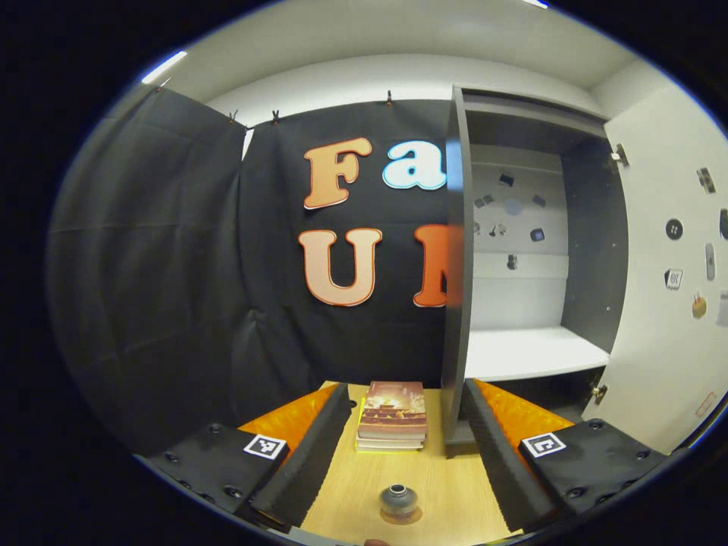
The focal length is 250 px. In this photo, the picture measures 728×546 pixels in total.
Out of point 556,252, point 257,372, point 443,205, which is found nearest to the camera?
point 556,252

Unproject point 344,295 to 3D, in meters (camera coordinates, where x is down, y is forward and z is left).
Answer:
(0.094, 0.899, 0.073)

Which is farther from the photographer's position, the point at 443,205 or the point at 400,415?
the point at 443,205

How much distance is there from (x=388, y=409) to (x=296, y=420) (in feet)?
1.72

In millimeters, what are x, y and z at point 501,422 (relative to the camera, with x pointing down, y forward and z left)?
(81, 80, -61)

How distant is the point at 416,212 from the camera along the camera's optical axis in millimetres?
796

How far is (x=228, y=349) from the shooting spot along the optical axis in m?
0.80

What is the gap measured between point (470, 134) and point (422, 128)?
36.2 centimetres

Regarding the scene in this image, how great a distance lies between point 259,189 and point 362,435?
1.06 metres

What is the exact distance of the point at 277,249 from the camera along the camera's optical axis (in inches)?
37.94

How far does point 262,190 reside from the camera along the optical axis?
0.94m

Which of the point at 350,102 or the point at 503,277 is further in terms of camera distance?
the point at 350,102

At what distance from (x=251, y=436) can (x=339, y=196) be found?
35.04 inches

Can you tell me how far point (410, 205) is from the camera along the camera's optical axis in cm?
80.1

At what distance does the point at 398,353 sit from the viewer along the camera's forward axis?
2.814 ft

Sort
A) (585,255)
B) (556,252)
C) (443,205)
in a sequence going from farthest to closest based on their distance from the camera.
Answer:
(443,205), (556,252), (585,255)

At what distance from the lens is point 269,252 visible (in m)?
0.97

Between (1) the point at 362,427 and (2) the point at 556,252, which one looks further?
(2) the point at 556,252

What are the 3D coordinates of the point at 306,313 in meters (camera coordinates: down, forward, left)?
(0.184, 0.955, 0.236)

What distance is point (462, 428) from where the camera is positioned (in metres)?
0.39

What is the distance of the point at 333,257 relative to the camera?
89.5 centimetres

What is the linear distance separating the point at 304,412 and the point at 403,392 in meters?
0.58

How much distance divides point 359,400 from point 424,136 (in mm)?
1139
